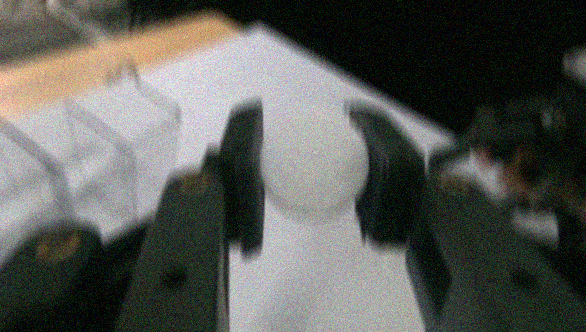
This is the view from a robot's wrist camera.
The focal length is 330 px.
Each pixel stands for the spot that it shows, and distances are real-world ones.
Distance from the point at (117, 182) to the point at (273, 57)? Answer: 36 cm
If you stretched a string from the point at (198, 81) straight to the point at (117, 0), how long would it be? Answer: 179 cm
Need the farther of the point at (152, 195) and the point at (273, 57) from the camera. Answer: The point at (273, 57)
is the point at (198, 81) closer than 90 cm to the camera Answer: Yes
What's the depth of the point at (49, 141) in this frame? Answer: 19 cm
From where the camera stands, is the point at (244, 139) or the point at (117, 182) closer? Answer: The point at (244, 139)
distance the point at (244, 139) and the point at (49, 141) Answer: 17 cm
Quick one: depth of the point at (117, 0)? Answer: 176 cm
